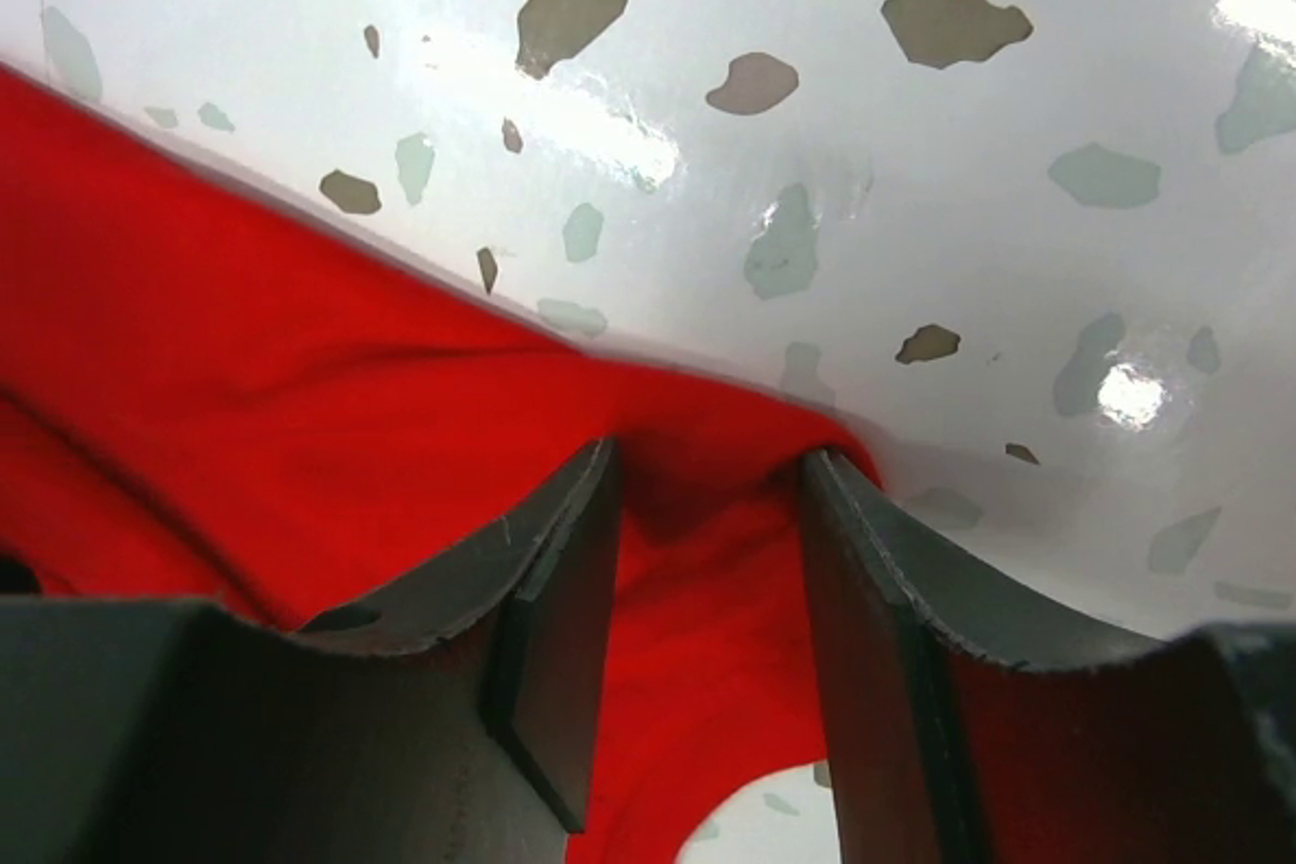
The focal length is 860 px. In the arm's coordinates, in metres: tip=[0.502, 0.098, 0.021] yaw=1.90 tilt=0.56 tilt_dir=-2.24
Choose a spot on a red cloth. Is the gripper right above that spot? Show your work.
Red cloth: pixel (254, 417)
Going straight down, the gripper lands at: (714, 447)
Error right in the image ≈ -0.109 m
Error up in the image ≈ -0.012 m, after correcting for the viewing angle (in raw pixels, the point is above the landing spot)
Image right, in the arm's axes = (cos(yaw), sin(yaw)) = (cos(1.90), sin(1.90)) = (-0.323, 0.946)
Image up, in the arm's axes = (-sin(yaw), cos(yaw)) = (-0.946, -0.323)
Move = error right × image right + error up × image up = -0.109 × (-0.323, 0.946) + (-0.012) × (-0.946, -0.323) = (0.047, -0.099) m
Target = tip + move = (0.502, 0.098) + (0.047, -0.099) = (0.549, -0.001) m
Length of the move = √(0.047² + (-0.099)²) = 0.110 m
Lined up (within 0.02 m)? 0.110 ≥ 0.02, so no
